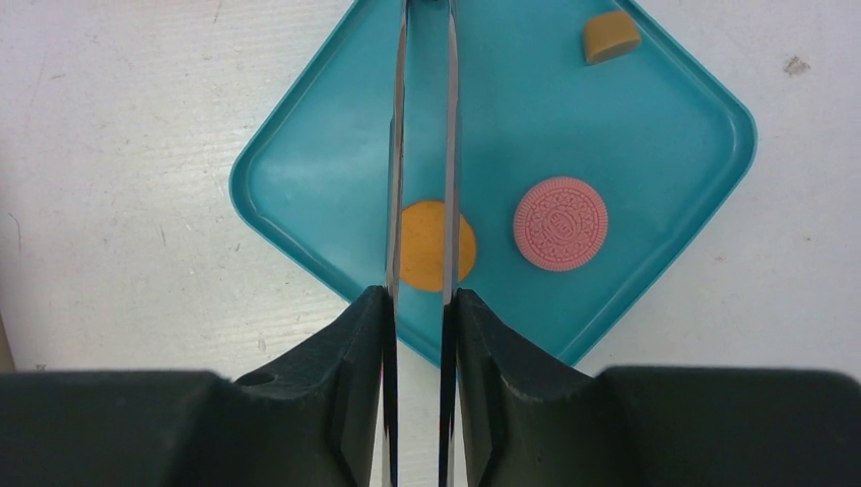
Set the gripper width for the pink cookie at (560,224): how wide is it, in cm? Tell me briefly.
About 4.5 cm across.
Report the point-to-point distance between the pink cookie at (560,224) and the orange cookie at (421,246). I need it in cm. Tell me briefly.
About 6.7 cm, straight-line.
